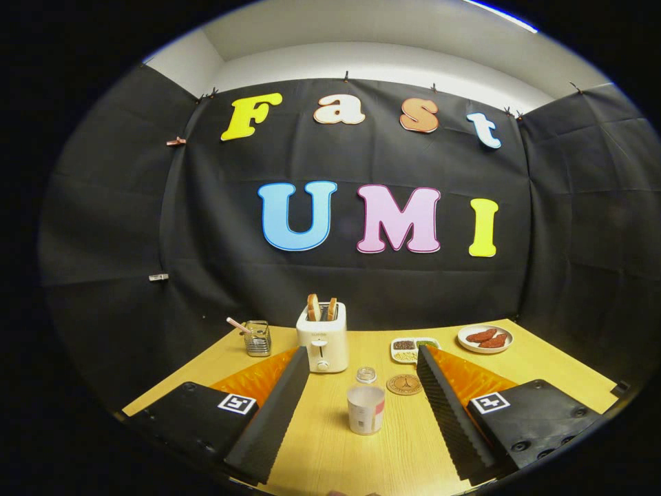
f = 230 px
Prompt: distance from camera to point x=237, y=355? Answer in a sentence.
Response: The depth of point x=237, y=355 is 582 mm.

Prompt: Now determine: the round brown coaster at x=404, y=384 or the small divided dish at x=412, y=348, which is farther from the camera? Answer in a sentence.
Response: Of the round brown coaster at x=404, y=384 and the small divided dish at x=412, y=348, the more remote from the camera is the small divided dish.

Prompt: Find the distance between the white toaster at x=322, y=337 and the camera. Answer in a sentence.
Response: From the look of it, the white toaster at x=322, y=337 is 493 mm from the camera.

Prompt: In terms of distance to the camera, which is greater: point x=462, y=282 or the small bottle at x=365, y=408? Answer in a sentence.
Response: Checking point x=462, y=282 against the small bottle at x=365, y=408, the farther from the camera turns out to be point x=462, y=282.

